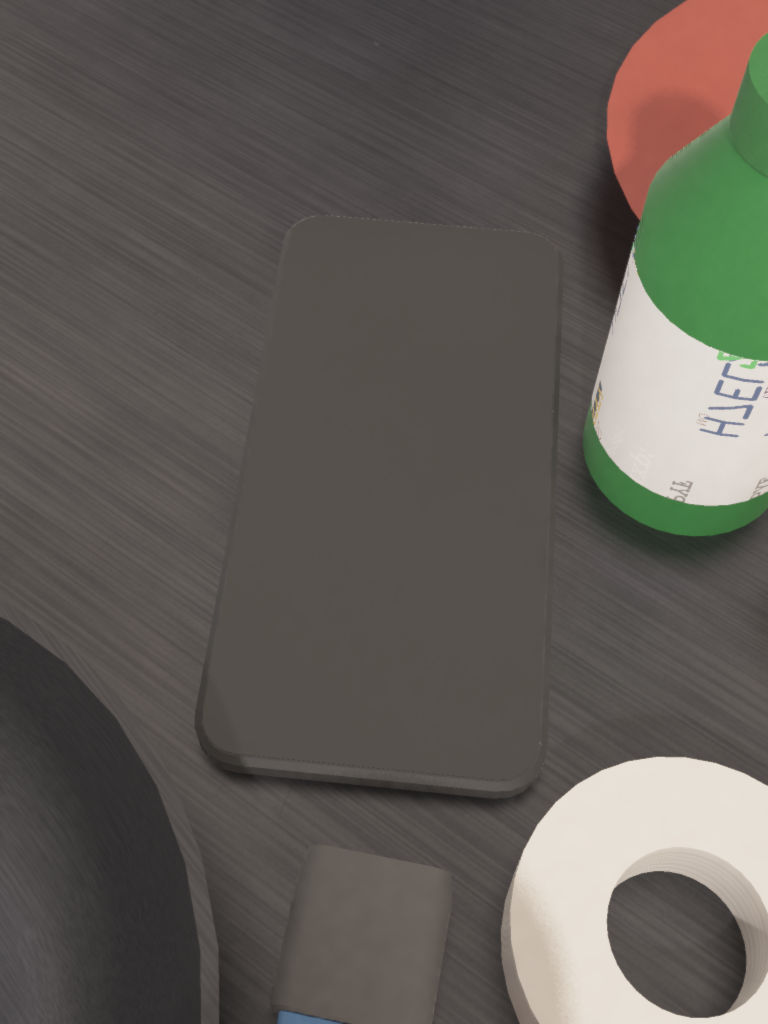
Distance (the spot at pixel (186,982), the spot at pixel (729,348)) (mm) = 155
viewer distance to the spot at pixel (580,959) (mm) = 235
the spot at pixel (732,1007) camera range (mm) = 247
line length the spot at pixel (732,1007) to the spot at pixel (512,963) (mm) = 47
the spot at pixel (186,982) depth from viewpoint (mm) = 211
